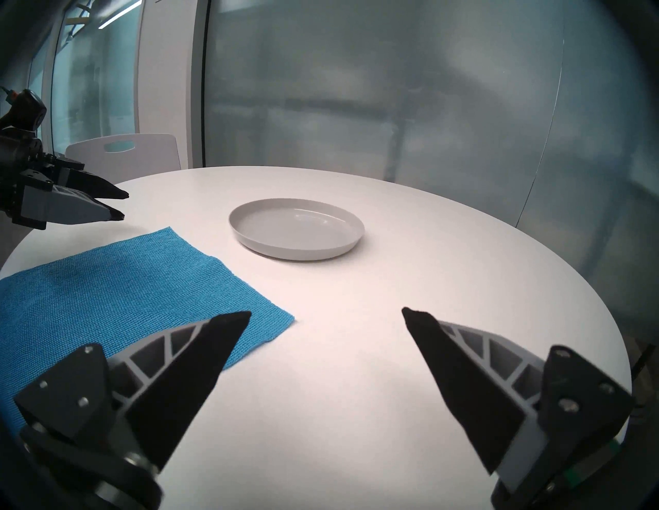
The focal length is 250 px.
Which is at less depth: the point at column 122, row 40 or the point at column 248, row 372?
the point at column 248, row 372
Please compute the straight-line distance between the point at column 122, row 40 and the point at column 248, row 372.
approx. 216.3 centimeters
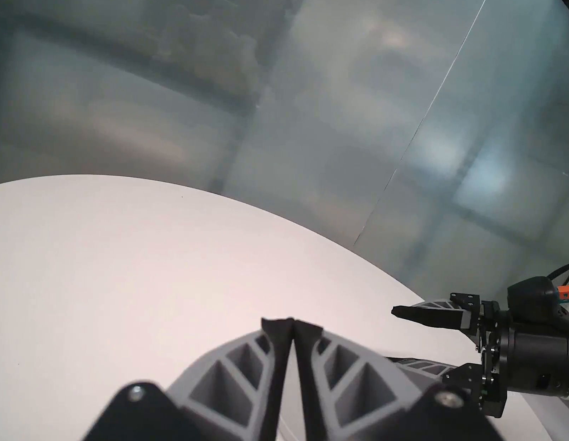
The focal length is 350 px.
Which is at less depth: the point at column 66, row 252 or the point at column 474, row 270?
the point at column 66, row 252
Please compute the straight-line distance between the point at column 474, row 270 and the point at column 342, row 405.
approx. 146.2 centimeters
